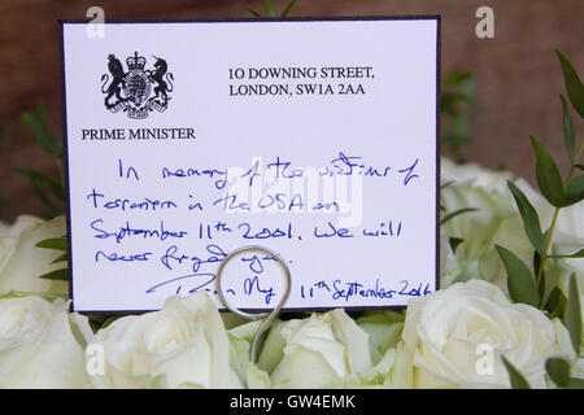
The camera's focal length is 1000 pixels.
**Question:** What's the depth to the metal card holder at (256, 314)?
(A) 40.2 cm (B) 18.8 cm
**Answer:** (A) 40.2 cm

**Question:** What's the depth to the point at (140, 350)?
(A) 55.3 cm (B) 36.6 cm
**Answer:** (B) 36.6 cm

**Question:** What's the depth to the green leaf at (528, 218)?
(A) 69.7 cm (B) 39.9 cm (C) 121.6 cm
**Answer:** (B) 39.9 cm

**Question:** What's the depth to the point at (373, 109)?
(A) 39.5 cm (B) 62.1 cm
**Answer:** (A) 39.5 cm

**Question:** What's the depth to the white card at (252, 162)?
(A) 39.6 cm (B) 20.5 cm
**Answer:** (A) 39.6 cm

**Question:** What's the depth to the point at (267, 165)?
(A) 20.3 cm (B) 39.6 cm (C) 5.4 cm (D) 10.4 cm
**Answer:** (B) 39.6 cm

